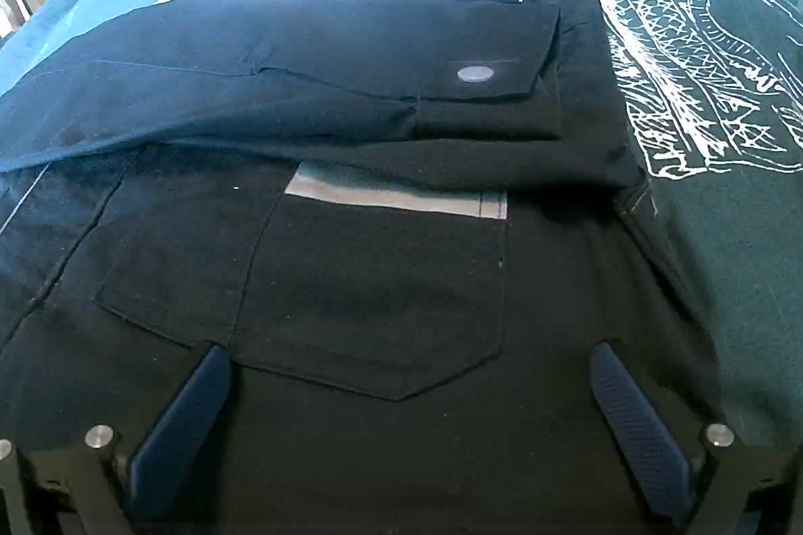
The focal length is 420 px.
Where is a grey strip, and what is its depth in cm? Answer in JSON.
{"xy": [398, 199], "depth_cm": 13.6}
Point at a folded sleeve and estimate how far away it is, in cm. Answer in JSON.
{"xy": [290, 72], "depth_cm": 18.6}
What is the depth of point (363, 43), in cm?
19.5
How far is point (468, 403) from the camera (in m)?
0.094
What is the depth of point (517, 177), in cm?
13.0
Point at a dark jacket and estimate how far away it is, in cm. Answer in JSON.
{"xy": [378, 290], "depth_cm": 11.5}
